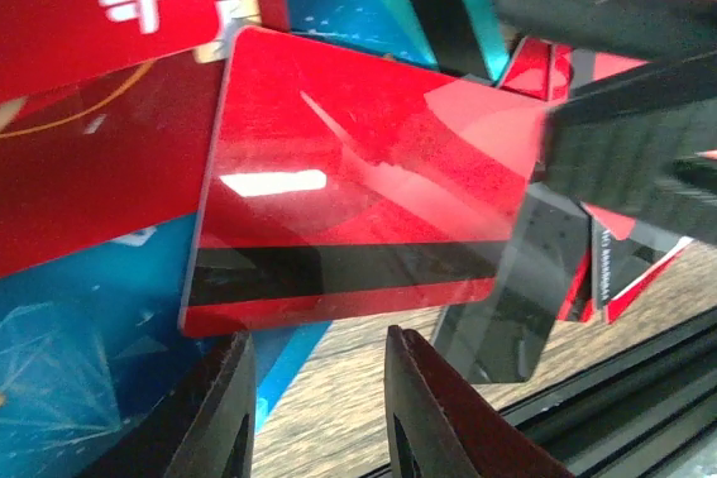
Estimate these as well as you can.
Operator: Ignore everything else; how wide is the red VIP card at 369,175? Round it.
Robot: about 5 centimetres
Operator: I want to know how far the red VIP card at 369,175 is from the camera. Round it.
Robot: about 10 centimetres
